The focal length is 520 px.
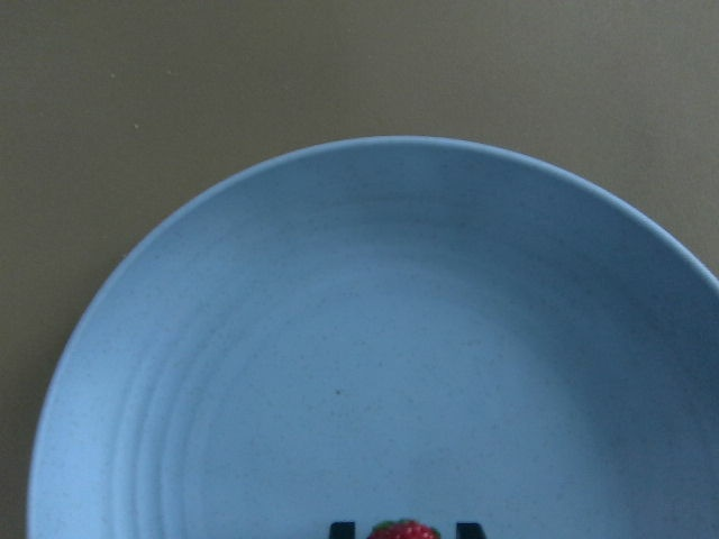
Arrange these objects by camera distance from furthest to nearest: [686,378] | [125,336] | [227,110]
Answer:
[227,110] > [125,336] > [686,378]

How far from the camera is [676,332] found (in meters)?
0.14

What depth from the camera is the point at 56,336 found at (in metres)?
0.20

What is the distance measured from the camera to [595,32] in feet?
0.57

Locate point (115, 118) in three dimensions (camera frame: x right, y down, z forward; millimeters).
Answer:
(-95, -58, 201)

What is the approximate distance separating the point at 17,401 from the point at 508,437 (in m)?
0.18

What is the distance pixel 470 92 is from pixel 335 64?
0.05 m

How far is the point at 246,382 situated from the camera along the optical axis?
0.589ft

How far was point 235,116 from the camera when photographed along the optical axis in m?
0.19

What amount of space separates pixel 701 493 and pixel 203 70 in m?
0.21

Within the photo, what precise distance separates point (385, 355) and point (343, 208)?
5.1 centimetres

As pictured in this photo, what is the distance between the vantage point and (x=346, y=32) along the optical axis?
188 mm

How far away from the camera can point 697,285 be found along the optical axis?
0.450 ft

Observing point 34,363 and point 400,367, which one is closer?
point 400,367

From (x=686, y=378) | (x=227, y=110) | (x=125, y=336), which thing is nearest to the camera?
(x=686, y=378)

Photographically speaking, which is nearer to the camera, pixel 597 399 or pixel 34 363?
pixel 597 399

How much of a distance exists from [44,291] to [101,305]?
0.181 feet

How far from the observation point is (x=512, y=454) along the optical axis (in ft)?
0.54

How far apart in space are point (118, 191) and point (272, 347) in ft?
0.28

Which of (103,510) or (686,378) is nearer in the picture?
(686,378)

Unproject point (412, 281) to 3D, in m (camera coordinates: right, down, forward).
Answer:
(0.017, 0.004, 0.173)

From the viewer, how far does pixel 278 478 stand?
177mm

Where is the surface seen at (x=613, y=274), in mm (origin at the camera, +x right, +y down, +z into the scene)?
(73, 2, 151)
